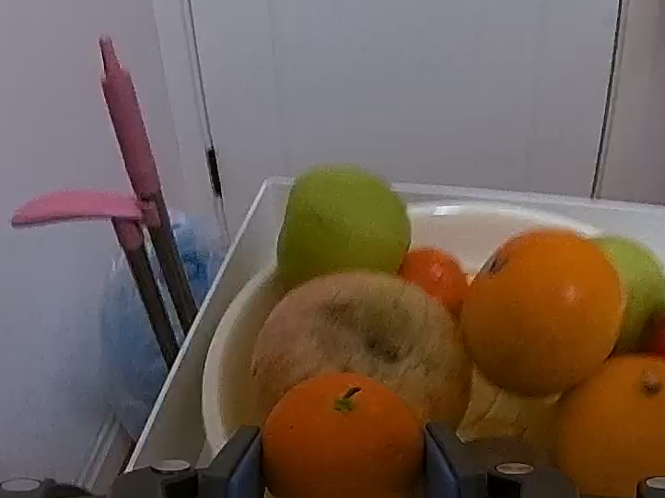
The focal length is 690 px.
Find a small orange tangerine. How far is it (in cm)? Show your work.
Pixel: (342, 451)
Edge pixels: (271, 411), (410, 491)
Size in the image = √((410 − 271)² + (491 − 411)²) = 160 px
Actual size ≈ 3.3 cm
Distance = focal length × actual size ÷ size in the image = 690 × 3.3 ÷ 160 = 14.2 cm
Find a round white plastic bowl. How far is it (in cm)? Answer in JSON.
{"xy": [231, 333], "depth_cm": 25.3}
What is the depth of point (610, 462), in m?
0.193
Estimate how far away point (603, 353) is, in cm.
20.7
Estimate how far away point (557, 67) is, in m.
1.124
